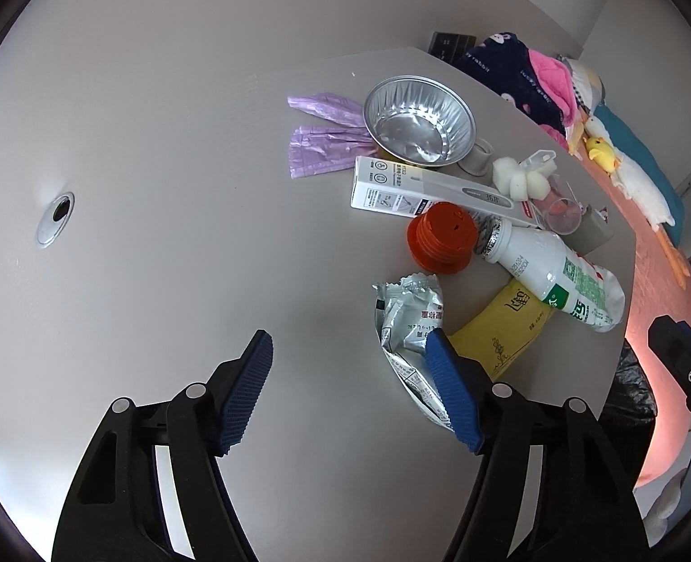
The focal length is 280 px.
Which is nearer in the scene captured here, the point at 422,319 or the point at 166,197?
the point at 422,319

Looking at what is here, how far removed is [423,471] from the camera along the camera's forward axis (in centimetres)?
12.4

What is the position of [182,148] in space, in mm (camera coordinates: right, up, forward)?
(-145, 116, 196)

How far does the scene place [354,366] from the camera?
0.146m

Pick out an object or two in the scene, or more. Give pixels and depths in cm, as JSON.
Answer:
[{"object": "white drink bottle", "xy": [561, 274], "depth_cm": 13.9}, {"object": "crumpled silver wrapper", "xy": [410, 319], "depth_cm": 10.6}, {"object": "foil bowl", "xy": [419, 120], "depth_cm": 18.9}, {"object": "yellow packet", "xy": [503, 332], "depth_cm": 13.7}, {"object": "orange lid", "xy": [442, 237], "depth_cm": 14.6}, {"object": "white thermometer box", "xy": [422, 192], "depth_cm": 16.6}]

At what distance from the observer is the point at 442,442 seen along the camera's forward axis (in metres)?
0.132

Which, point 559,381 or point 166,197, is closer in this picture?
point 559,381

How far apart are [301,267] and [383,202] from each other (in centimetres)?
6.8

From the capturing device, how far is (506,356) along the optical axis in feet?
0.430

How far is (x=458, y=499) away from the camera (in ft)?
0.383

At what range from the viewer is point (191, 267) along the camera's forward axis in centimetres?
15.6

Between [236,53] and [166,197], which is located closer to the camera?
[166,197]

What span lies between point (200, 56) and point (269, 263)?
23.8 cm

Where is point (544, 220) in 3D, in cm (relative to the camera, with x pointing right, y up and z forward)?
(16.2, 4.8, 18.1)

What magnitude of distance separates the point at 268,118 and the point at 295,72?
4.35 inches

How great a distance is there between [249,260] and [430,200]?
0.395 ft

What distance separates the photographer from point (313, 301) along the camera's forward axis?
0.158m

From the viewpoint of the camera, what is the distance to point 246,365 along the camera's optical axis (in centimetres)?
8.9
